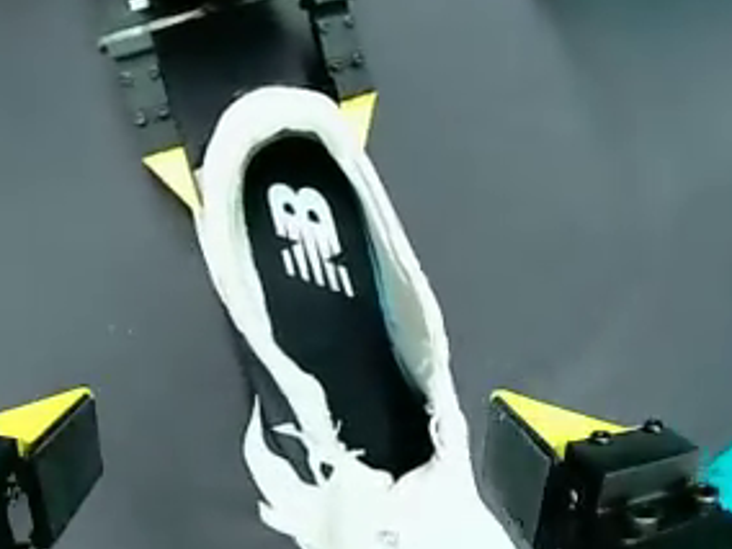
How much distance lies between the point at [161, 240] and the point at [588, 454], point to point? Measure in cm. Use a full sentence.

distance from the point at [161, 240] to the point at [588, 454] is roughly 25.2 cm

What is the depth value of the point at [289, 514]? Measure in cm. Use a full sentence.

The point at [289, 514] lies at roughly 27.7 cm from the camera.

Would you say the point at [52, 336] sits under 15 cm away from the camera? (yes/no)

No.

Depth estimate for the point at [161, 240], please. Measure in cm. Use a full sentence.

Looking through the camera, the point at [161, 240] is about 28.0 cm away.

